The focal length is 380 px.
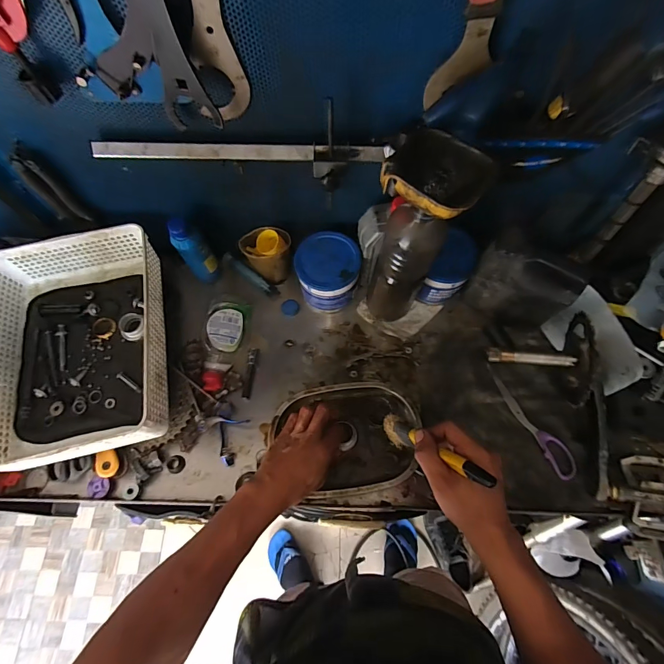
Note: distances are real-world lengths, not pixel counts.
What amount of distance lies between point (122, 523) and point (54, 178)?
1220 millimetres

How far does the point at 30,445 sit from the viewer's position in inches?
21.56

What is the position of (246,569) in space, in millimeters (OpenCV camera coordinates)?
(-276, 763, 1216)

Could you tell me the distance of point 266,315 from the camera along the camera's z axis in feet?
2.220

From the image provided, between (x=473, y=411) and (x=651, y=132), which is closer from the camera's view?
(x=651, y=132)

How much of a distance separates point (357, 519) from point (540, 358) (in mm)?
513

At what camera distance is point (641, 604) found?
804mm

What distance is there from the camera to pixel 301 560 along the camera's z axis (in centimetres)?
123.8

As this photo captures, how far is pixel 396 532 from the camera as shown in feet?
4.049

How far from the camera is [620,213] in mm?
523

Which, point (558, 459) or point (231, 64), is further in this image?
point (558, 459)

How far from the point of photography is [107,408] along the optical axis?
557 millimetres

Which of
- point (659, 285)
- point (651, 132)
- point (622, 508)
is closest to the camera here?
point (651, 132)

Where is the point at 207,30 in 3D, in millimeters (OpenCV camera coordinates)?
(-120, -292, 366)

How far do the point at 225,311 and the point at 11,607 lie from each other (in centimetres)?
138.3

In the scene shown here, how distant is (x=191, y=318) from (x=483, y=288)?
0.491 m

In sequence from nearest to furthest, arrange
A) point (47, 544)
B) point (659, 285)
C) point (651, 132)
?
point (651, 132)
point (659, 285)
point (47, 544)

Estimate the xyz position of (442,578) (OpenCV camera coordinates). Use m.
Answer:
(0.189, 0.421, 0.649)

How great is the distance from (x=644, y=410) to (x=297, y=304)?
1.756 feet

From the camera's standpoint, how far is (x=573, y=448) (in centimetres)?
55.6

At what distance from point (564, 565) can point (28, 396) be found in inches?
47.19

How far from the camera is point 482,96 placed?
341mm

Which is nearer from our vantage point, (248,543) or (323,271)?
(248,543)
